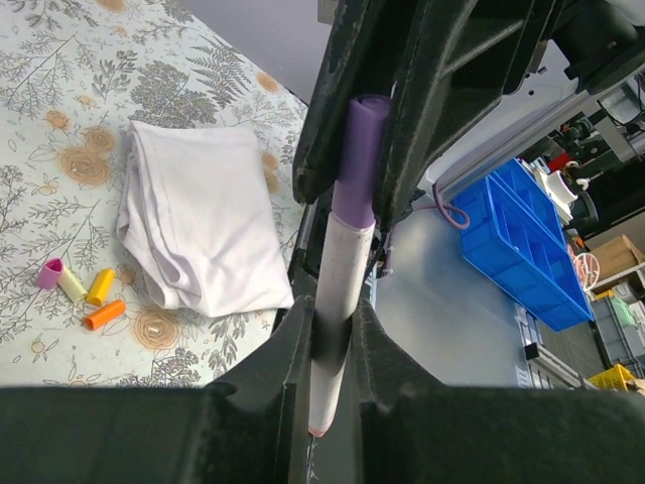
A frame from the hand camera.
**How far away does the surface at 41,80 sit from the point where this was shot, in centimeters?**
44 cm

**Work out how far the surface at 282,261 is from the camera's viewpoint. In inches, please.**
19 in

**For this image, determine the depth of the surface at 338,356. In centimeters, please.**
13 cm

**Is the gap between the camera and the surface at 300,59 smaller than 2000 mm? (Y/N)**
Y

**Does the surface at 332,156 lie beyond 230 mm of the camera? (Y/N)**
N

